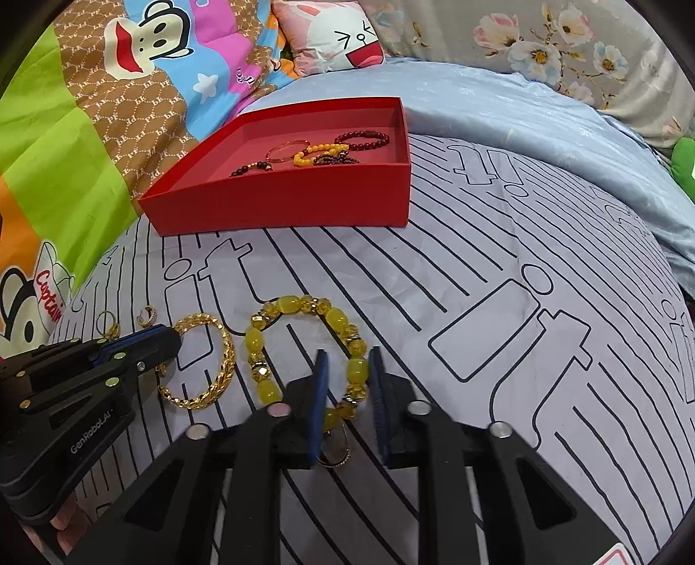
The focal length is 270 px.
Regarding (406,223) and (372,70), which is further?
(372,70)

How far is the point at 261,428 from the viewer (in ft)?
0.226

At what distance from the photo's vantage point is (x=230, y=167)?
299 mm

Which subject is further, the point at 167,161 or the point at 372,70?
the point at 372,70

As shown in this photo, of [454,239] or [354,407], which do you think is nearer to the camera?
[354,407]

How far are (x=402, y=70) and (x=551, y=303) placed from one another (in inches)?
32.17

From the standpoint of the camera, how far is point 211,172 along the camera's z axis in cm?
29.0

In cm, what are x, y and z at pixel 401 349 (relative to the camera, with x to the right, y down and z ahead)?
(2.6, 2.8, 13.1)

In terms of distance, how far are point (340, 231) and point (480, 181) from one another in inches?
6.05

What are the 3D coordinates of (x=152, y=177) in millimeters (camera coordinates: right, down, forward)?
(-275, -161, 276)

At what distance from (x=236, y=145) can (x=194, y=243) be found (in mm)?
218

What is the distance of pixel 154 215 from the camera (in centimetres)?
19.9

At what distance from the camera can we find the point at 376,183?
0.524 feet

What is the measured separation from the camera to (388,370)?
0.411ft

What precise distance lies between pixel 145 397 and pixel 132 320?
2.83 inches

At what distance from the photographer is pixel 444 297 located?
147 millimetres

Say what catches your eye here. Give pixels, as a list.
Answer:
- yellow bead bracelet [300, 343]

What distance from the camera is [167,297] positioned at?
170 mm
